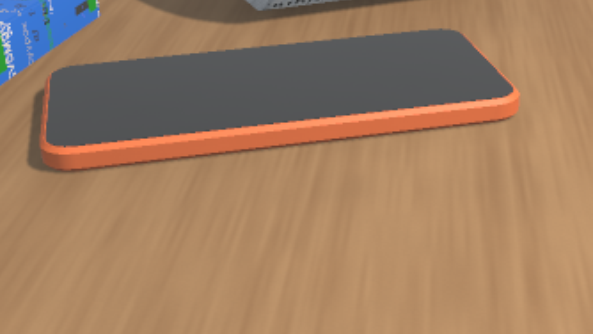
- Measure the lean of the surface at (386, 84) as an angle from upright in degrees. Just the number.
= 90
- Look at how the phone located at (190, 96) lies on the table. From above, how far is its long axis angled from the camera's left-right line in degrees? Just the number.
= 10
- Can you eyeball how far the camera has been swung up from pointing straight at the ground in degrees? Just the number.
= 64
